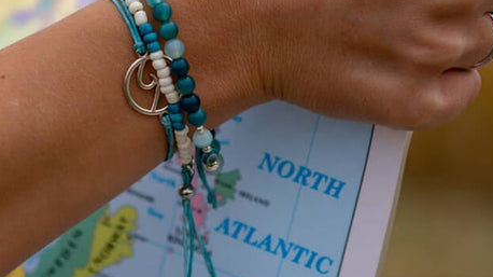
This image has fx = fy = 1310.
> how long the silver wave charm at column 144, row 84 in real life
In centimeters, please. Number only.
1.8
